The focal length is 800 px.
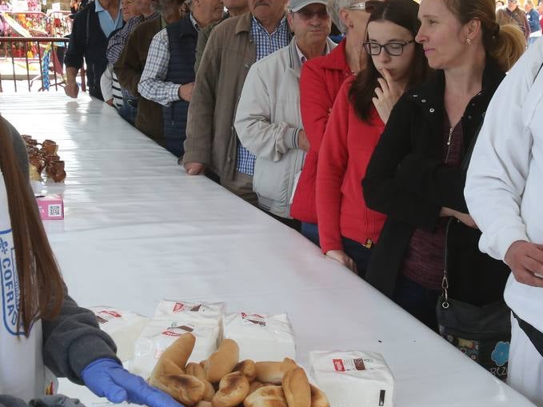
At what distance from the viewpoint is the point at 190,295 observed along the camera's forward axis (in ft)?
7.17

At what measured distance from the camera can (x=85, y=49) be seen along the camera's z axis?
6.49 m

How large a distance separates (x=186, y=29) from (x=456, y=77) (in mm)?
2362

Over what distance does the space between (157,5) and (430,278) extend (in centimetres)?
370

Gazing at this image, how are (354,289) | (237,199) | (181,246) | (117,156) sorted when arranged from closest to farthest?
(354,289), (181,246), (237,199), (117,156)

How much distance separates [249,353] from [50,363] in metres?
0.49

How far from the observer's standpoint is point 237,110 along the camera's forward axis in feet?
10.9

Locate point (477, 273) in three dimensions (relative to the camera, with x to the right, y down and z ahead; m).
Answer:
(0.57, 0.19, 2.20)

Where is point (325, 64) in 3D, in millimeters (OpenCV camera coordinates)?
(200, -519, 2946)

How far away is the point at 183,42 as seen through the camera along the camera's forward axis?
433 centimetres

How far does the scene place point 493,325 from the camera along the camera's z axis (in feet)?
6.97

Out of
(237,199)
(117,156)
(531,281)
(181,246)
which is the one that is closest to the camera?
(531,281)

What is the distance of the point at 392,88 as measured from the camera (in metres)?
2.49

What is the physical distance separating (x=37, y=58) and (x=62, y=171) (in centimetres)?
1150

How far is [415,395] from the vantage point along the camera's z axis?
1.59 metres

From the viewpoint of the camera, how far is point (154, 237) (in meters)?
2.75

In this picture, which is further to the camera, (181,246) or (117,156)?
(117,156)

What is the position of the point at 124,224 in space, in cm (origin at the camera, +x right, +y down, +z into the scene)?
(-53, 7, 290)

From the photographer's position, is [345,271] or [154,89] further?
[154,89]

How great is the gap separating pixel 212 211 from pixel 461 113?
46.8 inches

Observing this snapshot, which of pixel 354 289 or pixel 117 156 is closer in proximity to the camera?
pixel 354 289

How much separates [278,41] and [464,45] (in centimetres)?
164

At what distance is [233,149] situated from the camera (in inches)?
145
